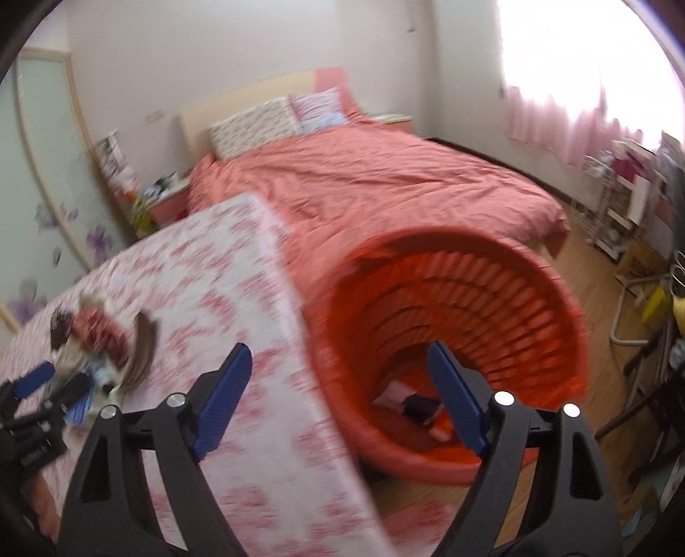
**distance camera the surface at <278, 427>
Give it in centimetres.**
16 cm.

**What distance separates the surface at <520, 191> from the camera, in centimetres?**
82 cm.

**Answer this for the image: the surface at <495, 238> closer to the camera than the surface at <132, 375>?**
No.

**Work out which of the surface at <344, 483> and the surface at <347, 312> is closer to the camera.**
The surface at <344, 483>.

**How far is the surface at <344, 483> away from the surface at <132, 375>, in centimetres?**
22 cm.

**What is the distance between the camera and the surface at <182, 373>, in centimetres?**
20 cm.

